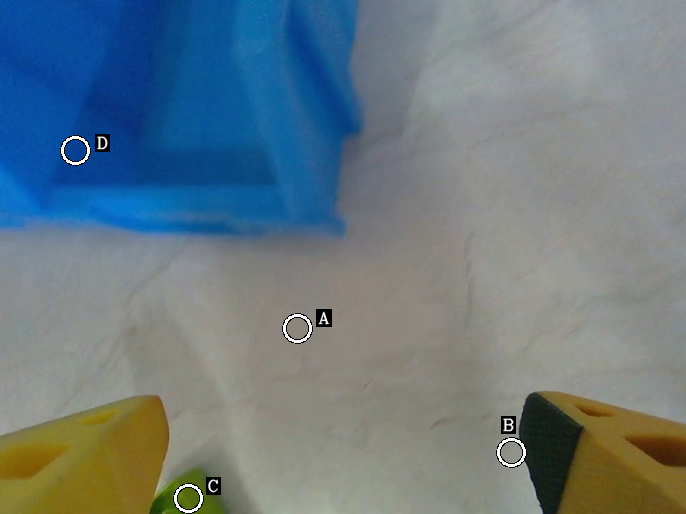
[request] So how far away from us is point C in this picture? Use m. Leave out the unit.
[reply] 0.195
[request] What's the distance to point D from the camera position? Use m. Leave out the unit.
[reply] 0.204
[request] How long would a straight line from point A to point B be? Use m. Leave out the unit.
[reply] 0.112
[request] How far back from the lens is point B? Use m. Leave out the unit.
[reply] 0.179
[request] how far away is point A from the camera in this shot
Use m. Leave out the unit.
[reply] 0.214
